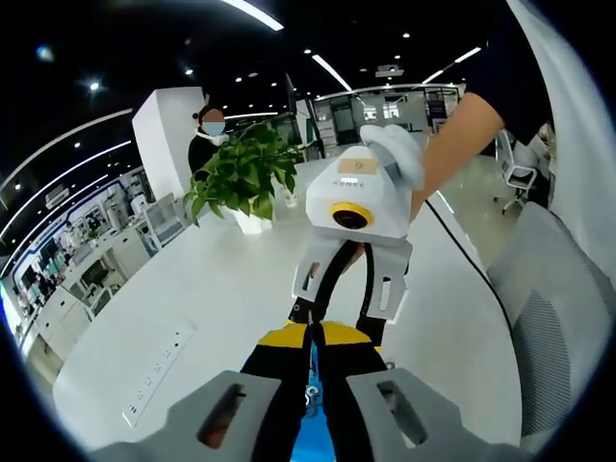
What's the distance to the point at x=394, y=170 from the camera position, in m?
About 0.119 metres

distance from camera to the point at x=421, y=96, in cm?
About 418.5 centimetres

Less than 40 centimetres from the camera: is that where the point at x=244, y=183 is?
Nope

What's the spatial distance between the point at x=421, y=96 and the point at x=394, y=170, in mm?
About 6343 millimetres

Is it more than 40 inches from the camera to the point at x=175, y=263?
Nope

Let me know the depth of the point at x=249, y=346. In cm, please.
About 29.0 centimetres

